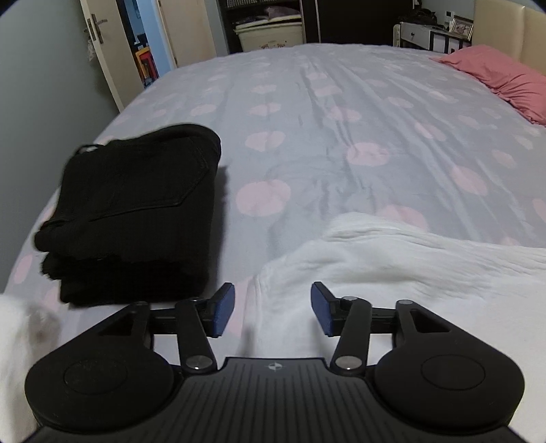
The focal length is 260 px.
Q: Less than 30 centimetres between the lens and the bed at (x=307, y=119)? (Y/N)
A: N
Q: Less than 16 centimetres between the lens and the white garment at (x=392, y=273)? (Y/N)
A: N
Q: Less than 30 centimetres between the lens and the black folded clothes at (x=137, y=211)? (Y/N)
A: Y
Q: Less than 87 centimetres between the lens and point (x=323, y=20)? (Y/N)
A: N
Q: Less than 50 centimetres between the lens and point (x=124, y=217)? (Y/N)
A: Y
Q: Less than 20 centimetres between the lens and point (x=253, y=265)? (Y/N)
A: N
